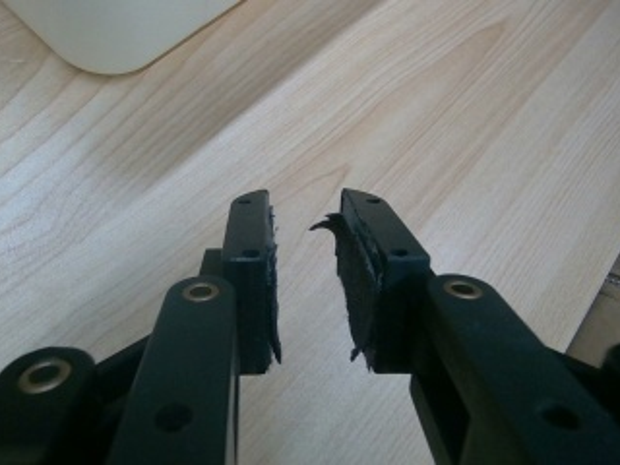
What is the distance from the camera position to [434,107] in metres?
0.214

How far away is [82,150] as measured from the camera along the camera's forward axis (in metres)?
0.155

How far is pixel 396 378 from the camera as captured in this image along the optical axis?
0.166 metres

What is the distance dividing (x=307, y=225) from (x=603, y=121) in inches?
7.49

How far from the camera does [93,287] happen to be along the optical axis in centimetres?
14.2

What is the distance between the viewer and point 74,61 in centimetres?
15.9

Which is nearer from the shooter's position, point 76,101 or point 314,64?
point 76,101

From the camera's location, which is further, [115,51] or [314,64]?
[314,64]

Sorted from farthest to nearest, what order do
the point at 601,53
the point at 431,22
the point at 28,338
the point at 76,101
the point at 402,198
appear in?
the point at 601,53, the point at 431,22, the point at 402,198, the point at 76,101, the point at 28,338

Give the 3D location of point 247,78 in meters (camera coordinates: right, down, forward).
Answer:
(-0.028, -0.069, 0.186)

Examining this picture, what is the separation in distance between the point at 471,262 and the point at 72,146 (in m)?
0.174

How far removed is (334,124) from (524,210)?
101mm

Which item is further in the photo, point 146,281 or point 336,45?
point 336,45

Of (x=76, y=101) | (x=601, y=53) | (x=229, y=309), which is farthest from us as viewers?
(x=601, y=53)

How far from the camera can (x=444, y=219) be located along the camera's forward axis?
195 millimetres

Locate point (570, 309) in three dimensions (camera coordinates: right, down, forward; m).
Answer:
(0.119, 0.035, 0.202)

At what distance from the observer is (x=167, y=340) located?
0.196ft

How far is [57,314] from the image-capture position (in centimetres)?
13.6

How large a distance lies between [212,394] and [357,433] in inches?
4.77

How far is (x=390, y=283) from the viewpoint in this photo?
7.8 cm

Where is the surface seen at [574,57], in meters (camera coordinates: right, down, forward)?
(0.154, -0.103, 0.257)

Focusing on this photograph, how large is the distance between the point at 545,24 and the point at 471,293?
253 mm

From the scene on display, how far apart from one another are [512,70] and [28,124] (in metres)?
0.240
